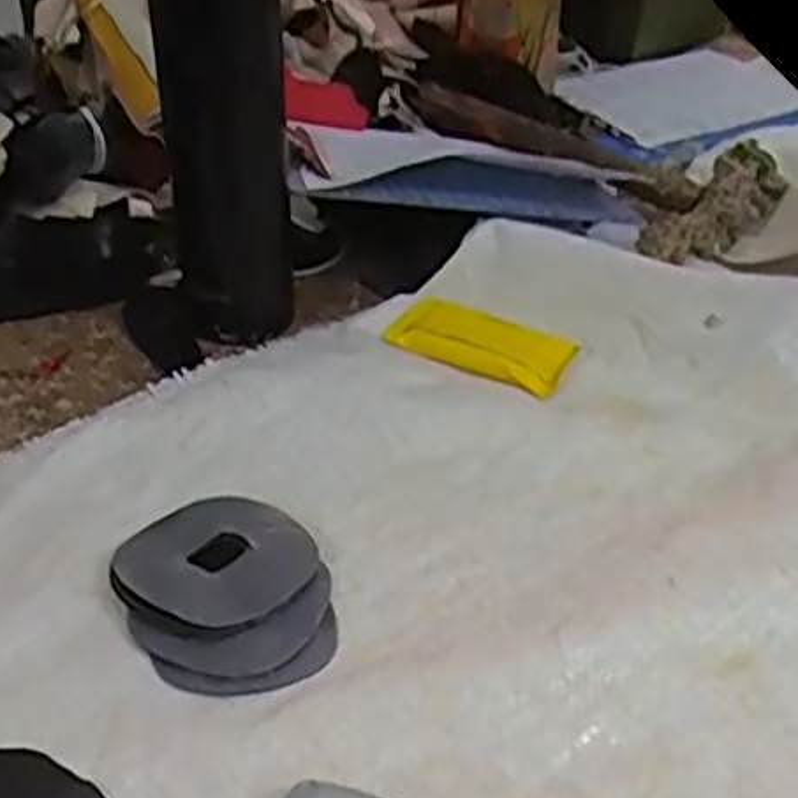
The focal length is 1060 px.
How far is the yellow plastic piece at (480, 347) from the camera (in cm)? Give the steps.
Edges: (400, 314), (563, 372)
Physical size ≈ 9.6 cm
Apparent size = √((563 - 400)² + (372 - 314)²) = 173 px
Distance = focal length · physical size / apparent size = 1060 · 9.6 / 173 = 58.8 cm
